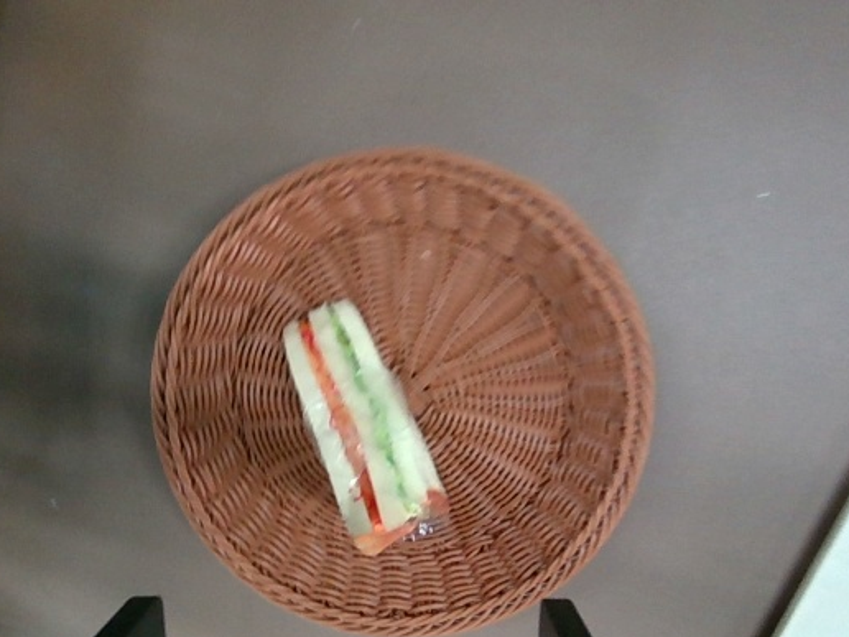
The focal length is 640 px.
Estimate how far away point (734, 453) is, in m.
0.425
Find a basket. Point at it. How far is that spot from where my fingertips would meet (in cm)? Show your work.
Where the fingertips would meet: at (356, 608), depth ≈ 16.3 cm
Basket: at (501, 311), depth ≈ 39.6 cm
Ahead = object depth - fingertip depth = 39.6 - 16.3 = 23.3 cm
Right of the fingertips ≈ 7.2 cm
Down from the fingertips ≈ -10.9 cm
Straight-line distance = √(ahead² + right² + down²) = √(23.3² + 7.2² + (-10.9)²) = 26.7 cm
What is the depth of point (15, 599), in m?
0.473
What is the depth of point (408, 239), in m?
0.391
